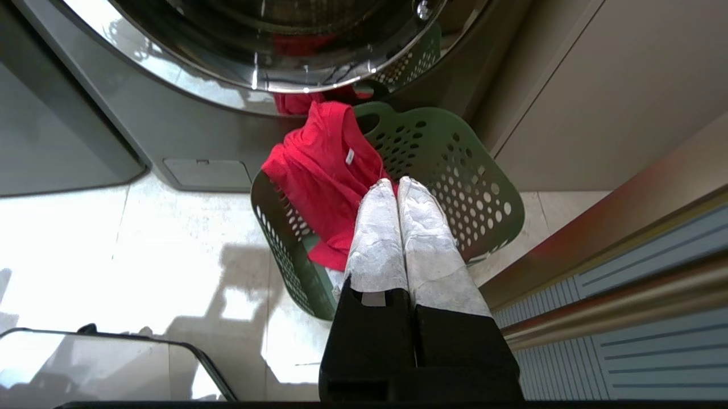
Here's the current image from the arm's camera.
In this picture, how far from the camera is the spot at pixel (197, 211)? 865 mm
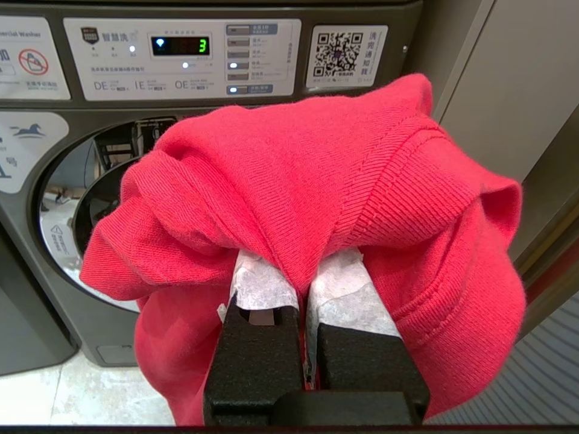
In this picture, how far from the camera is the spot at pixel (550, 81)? 619 mm
